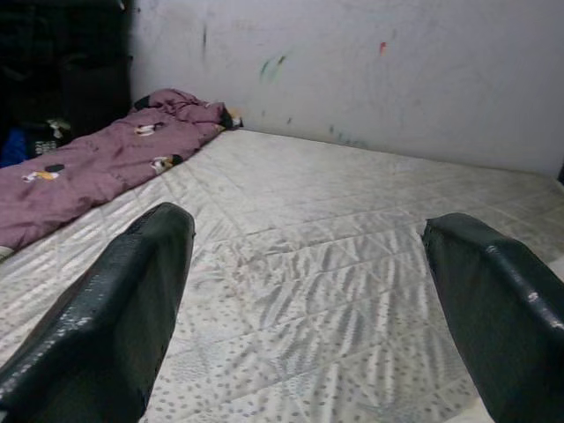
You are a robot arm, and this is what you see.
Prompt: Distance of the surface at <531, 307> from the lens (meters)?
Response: 0.062 meters.

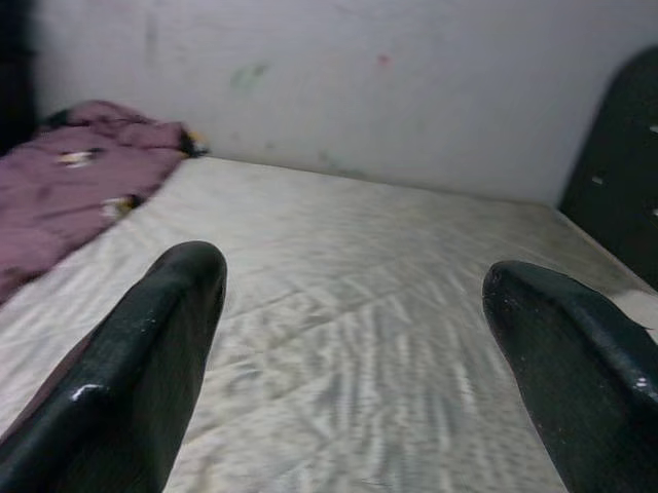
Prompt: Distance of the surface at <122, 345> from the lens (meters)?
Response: 0.061 meters.

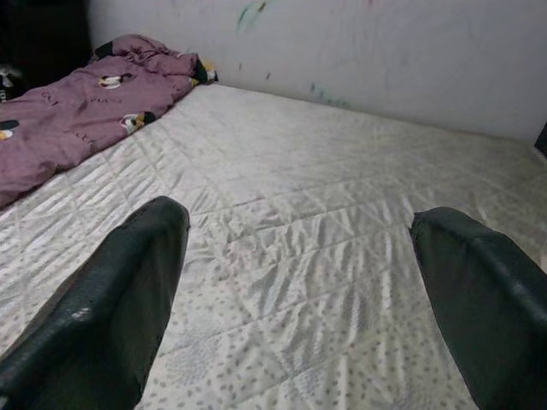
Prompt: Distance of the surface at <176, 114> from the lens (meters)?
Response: 1.152 meters.

